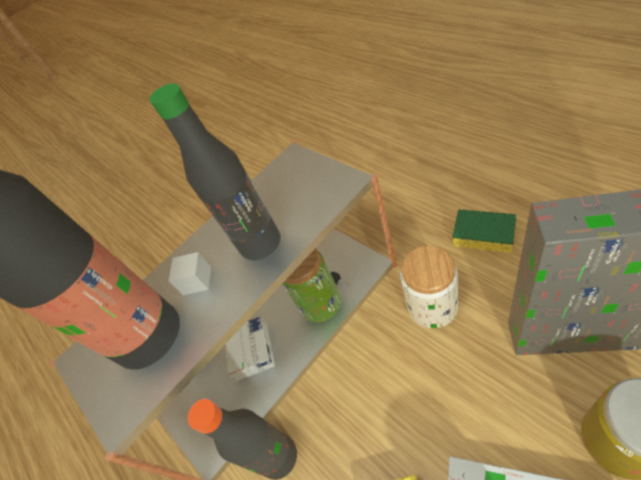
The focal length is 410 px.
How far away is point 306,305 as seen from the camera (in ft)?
2.136

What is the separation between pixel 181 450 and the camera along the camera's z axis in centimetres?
65.1

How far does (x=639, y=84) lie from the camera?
85.0 centimetres

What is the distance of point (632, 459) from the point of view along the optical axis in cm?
42.4

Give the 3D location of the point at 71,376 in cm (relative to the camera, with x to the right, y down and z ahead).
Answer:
(-29.9, 16.4, 50.6)

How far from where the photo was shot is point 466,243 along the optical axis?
2.354 ft

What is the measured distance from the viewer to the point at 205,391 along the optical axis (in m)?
0.683

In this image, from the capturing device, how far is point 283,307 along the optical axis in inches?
29.13

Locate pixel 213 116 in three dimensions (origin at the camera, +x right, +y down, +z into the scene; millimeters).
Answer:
(-311, -359, 1211)

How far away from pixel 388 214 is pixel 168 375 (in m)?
0.508

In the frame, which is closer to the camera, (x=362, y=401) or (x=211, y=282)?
(x=211, y=282)

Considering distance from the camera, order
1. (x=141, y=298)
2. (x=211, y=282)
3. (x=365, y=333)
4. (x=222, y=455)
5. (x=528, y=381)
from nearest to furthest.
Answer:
(x=141, y=298)
(x=222, y=455)
(x=211, y=282)
(x=528, y=381)
(x=365, y=333)

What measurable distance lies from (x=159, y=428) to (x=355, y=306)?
37.7 centimetres

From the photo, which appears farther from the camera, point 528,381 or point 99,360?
point 528,381

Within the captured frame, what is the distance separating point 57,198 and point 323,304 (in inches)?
36.32

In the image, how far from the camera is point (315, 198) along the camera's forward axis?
0.576 m

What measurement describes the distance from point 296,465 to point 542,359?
38.3 cm

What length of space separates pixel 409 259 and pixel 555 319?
198mm

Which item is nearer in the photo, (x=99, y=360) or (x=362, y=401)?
(x=99, y=360)

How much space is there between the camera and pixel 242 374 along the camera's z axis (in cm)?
66.7

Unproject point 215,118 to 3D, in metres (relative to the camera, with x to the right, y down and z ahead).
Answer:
(-0.303, -0.354, 1.205)

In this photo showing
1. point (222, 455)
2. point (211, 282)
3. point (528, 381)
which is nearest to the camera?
point (222, 455)

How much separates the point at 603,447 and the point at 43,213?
0.612 metres
